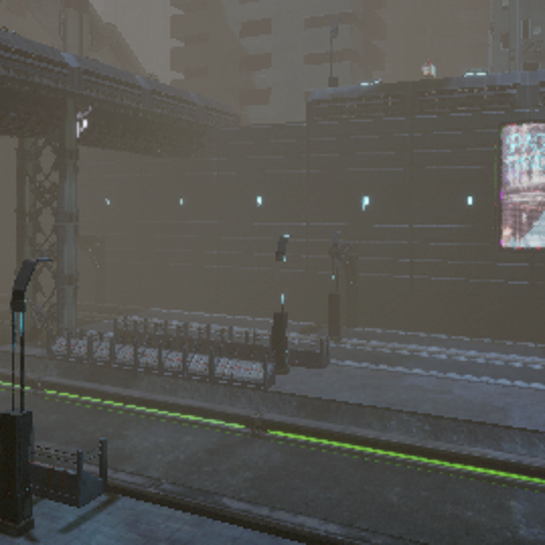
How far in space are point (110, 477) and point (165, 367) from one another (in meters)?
9.66

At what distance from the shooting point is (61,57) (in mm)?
27740

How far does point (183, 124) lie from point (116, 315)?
1275cm

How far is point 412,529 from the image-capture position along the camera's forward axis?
17185mm

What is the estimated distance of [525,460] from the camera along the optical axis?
2009 centimetres

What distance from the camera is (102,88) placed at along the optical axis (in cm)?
3021

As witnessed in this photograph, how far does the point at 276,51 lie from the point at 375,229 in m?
23.6

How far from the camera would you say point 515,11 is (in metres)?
46.9

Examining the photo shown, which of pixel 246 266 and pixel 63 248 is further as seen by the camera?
pixel 246 266

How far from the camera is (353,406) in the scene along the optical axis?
937 inches

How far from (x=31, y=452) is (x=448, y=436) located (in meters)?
13.3

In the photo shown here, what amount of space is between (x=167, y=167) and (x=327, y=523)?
101ft

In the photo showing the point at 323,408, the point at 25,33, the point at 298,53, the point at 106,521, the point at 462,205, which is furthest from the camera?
the point at 25,33

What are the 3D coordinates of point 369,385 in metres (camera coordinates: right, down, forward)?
(3.56, 4.21, 26.09)

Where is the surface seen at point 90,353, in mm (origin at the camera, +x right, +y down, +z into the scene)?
(-8072, 3459, 28089)

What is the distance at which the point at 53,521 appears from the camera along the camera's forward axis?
46.5 ft

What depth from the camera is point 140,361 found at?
2745cm

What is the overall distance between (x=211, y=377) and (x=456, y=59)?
218 feet

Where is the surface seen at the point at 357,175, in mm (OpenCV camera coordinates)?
(4720, -5749, 37768)

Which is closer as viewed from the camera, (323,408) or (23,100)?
(323,408)

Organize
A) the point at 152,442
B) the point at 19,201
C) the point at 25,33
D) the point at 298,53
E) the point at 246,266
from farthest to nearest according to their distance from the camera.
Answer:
1. the point at 25,33
2. the point at 298,53
3. the point at 246,266
4. the point at 19,201
5. the point at 152,442

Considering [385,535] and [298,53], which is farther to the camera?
[298,53]

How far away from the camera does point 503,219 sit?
116 feet
